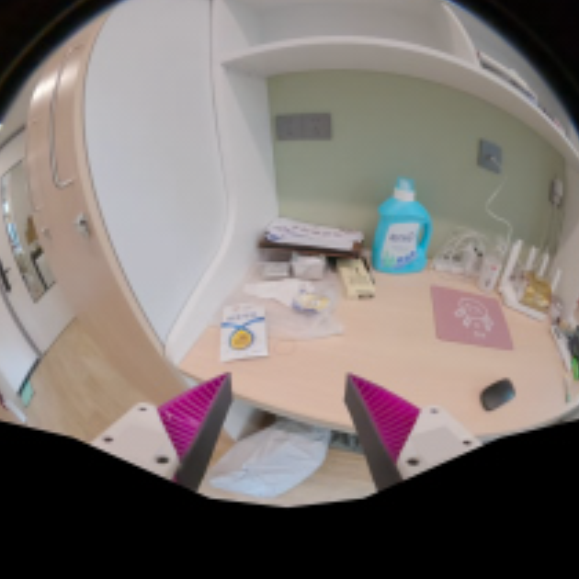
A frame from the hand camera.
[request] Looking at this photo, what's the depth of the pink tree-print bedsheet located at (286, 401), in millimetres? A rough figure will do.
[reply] not in frame
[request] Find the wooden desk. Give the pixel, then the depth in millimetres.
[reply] (337, 368), 440 millimeters
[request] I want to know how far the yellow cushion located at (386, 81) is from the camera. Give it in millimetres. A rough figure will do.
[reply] not in this picture
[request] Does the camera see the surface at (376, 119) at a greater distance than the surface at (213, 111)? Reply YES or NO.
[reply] YES
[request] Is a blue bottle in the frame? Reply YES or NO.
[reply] YES
